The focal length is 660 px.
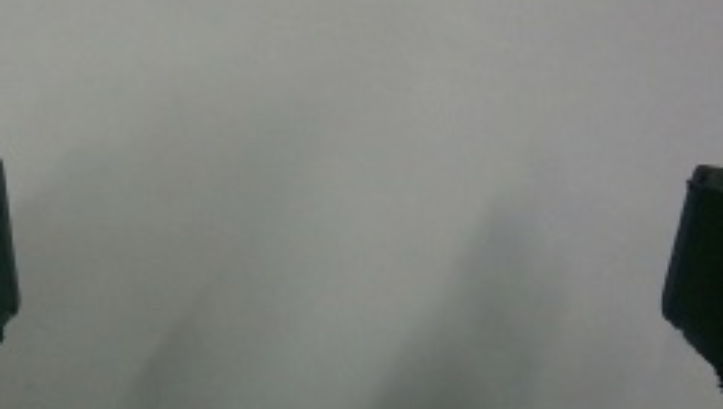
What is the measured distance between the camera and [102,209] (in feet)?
0.446

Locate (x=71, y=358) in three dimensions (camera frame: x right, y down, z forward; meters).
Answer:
(-0.056, 0.030, 0.123)

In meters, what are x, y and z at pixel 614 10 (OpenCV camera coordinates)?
(0.066, -0.051, 0.181)

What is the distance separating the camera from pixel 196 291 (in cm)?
13.2

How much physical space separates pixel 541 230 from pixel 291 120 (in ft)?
0.198

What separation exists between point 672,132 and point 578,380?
0.220 ft

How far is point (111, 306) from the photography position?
0.420 feet

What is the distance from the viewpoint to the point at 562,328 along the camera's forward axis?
0.142 metres

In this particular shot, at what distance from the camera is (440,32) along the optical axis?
0.169 meters

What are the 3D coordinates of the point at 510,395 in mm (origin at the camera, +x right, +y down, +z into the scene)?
(28, 36, 134)

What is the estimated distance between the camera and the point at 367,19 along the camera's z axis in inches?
6.59

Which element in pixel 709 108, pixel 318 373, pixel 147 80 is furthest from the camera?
pixel 709 108

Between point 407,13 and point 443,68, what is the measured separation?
0.061 ft

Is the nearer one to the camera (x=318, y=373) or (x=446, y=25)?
(x=318, y=373)

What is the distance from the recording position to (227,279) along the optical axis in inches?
5.29

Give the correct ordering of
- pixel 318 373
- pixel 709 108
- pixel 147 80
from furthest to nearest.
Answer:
pixel 709 108 → pixel 147 80 → pixel 318 373

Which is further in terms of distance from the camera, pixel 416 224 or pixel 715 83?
pixel 715 83

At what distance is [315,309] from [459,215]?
0.126 feet

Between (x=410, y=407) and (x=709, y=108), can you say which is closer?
(x=410, y=407)

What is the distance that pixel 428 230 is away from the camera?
0.146 m

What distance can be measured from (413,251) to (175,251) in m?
0.050

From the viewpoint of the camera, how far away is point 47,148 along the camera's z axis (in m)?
0.140

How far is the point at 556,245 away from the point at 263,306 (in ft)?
0.211
